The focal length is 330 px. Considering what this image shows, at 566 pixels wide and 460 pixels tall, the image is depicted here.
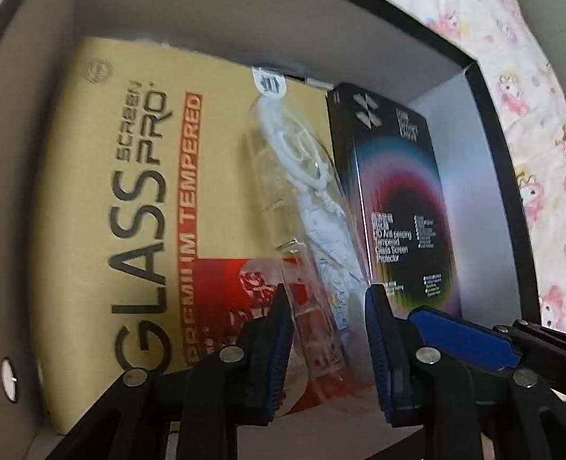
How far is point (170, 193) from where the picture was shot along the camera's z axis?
0.508 ft

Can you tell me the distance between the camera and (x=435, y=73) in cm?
21.4

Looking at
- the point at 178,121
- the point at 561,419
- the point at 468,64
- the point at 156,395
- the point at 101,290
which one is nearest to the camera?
the point at 561,419

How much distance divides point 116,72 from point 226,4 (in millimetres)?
71

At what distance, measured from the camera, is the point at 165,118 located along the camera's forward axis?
159mm

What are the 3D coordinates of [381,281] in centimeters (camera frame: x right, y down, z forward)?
(5.7, 3.1, 18.5)

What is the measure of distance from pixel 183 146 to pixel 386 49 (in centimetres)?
14.9

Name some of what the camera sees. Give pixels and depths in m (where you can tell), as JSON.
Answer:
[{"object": "open black box", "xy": [236, 5], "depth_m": 0.149}, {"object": "blurred clear phone case", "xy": [315, 237]}, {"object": "gold packet", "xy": [120, 205], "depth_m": 0.141}]

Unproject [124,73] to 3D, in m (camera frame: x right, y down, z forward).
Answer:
(-0.091, -0.083, 0.149)

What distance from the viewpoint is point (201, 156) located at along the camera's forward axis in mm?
166

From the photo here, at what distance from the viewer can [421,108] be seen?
0.252 m

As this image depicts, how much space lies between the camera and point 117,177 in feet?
0.468

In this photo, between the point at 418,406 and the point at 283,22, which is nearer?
the point at 418,406

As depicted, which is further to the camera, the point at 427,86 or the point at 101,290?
the point at 427,86

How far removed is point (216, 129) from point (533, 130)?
46.3 cm

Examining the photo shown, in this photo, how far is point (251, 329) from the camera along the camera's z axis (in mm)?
91

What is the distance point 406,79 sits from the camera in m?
0.224

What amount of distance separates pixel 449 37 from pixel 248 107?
0.394 meters
